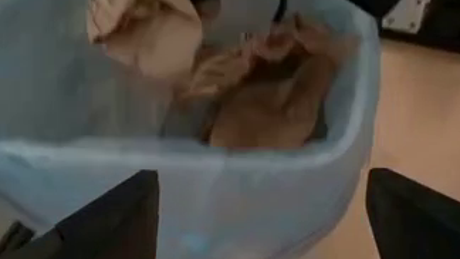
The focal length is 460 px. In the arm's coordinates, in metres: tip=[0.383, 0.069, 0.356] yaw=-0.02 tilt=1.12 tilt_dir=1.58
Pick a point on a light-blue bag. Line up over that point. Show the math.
Light-blue bag: pixel (20, 107)
Where the gripper would land: below the picture
Gap right in the picture: about -0.147 m
Gap up in the picture: about 0.137 m
Picture right, in the arm's axes = (cos(yaw), sin(yaw)) = (cos(-0.02), sin(-0.02)) = (1.000, -0.020)
Picture up, in the arm's axes = (-sin(yaw), cos(yaw)) = (0.020, 1.000)
Move = gap right * picture right + gap up * picture up = -0.147 * (1.000, -0.020) + 0.137 * (0.020, 1.000) = (-0.144, 0.140) m
Goal = tip + move = (0.383, 0.069) + (-0.144, 0.140) = (0.239, 0.209) m
Distance to move = sqrt((-0.144)^2 + 0.140^2) = 0.201 m
Already lined up (within 0.02 m)? 0.201 >= 0.02, so no
